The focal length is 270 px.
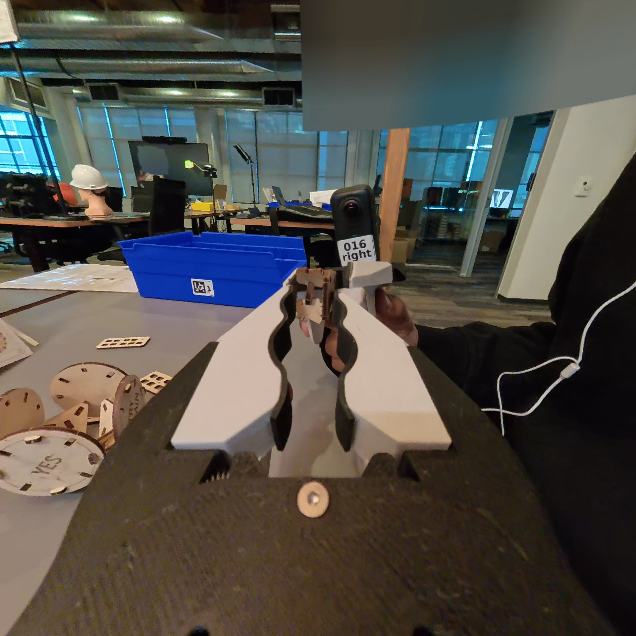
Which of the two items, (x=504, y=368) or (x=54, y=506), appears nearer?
(x=54, y=506)

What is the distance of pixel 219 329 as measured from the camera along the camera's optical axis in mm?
397

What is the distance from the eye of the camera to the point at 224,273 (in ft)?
1.48

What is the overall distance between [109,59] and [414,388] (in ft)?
20.93

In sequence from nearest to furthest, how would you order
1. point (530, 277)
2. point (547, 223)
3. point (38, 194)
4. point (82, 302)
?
point (82, 302) < point (38, 194) < point (547, 223) < point (530, 277)

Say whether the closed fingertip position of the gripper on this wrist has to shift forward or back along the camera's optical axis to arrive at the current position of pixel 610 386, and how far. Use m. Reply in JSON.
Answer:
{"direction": "forward", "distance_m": 0.026}

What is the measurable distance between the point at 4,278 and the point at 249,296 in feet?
12.74

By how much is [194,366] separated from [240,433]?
0.03 m

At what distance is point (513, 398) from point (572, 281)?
0.11 meters

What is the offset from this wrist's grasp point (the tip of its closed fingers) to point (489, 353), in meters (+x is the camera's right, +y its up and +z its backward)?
(0.184, -0.053, -0.134)

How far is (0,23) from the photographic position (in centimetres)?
138.9

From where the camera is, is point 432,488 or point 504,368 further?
point 504,368

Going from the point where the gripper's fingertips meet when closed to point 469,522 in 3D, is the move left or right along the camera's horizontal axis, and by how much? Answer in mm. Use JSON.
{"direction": "right", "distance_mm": 27}

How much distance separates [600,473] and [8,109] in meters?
8.53

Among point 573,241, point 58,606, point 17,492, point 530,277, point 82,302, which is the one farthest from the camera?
point 530,277

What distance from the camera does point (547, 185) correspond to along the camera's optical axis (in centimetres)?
224.2

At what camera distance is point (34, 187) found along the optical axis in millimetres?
1831

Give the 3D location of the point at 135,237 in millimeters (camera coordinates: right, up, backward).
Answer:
(-1540, 681, -2254)

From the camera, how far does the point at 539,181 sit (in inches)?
91.12

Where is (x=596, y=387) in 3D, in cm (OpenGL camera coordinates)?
(19.5, -4.8, -18.7)

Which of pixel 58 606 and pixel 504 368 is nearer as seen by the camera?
pixel 58 606

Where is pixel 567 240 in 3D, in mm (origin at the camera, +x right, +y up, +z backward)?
(2213, 687, -2369)

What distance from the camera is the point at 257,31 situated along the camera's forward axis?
3.39 metres

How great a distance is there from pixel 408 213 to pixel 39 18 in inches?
220.06

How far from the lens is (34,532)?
0.495 ft

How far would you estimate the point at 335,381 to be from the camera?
0.957 feet

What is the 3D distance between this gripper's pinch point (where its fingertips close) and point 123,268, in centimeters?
74.0
